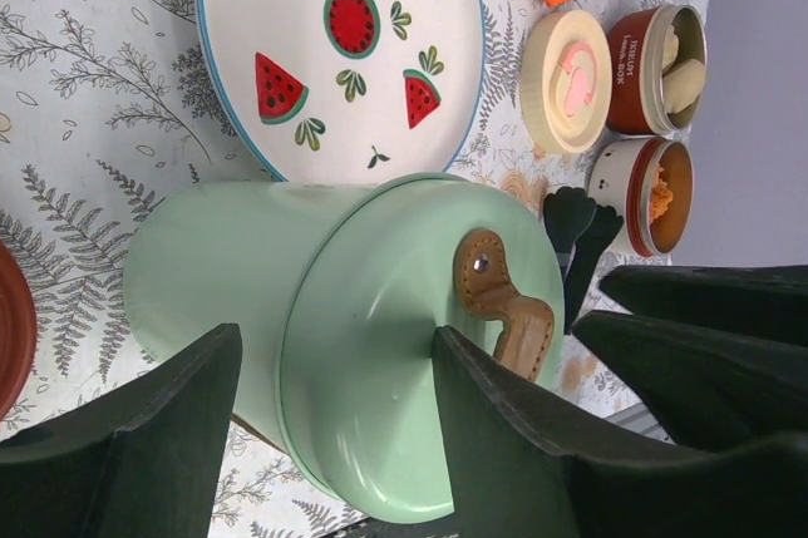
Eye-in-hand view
- Suppose the cream lid was the goal and the gripper had been traveling to the right as the camera sees it. Has it stopped short or overshot?
= stopped short
- In the camera's view, which way, right or left, should the cream lid be pushed to move it away from the gripper?
= right
